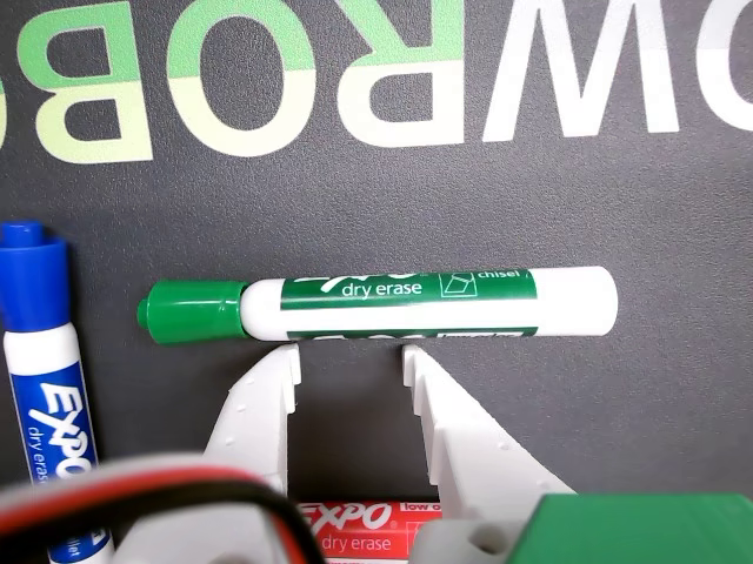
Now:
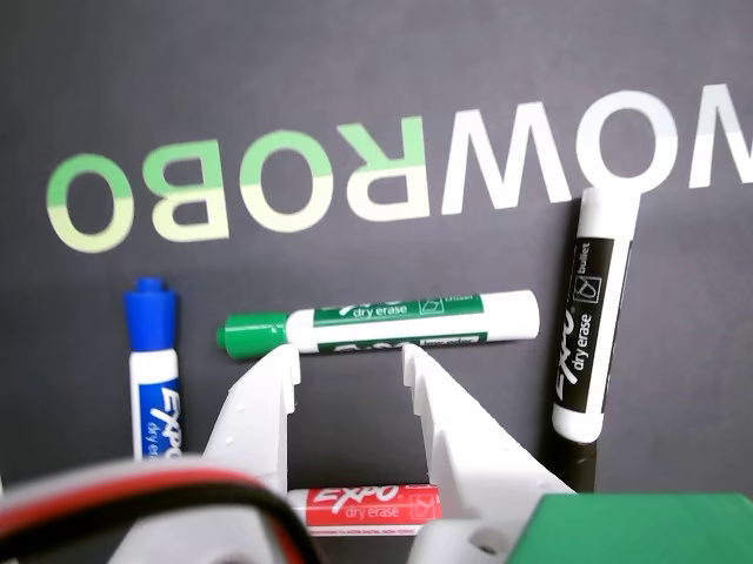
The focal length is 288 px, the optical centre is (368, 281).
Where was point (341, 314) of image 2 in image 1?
[324, 290]
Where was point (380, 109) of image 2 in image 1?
out of view
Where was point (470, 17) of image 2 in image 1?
out of view
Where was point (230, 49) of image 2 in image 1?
out of view
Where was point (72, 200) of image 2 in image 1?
out of view
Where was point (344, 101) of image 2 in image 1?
out of view
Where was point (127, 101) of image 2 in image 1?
out of view
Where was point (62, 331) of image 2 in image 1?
out of view
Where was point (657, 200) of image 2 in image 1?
out of view
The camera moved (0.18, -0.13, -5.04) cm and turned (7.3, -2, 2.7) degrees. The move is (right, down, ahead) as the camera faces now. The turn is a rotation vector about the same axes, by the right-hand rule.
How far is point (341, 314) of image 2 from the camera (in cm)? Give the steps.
Match in image 1: (324, 290)
Lens distortion: small
Corrected for the turn = (324, 290) rotated by (-7.3, 2, -2.7) degrees = (335, 329)
Shift in y = 329 - 314 = 15 px
Pixels from centre = 329 - 281 = 48 px
Depth = (focal length * move down - pixels from centre * move ahead) / shift = (288 * (-0.13) - 48 * (-5.04)) / 15 = (-37.44 - (-241.92)) / 15 = 204.48 / 15 = 13.6 cm
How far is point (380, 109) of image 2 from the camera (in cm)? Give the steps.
Match in image 1: out of view, so can't triangulate
Estimated depth: about 15.4 cm
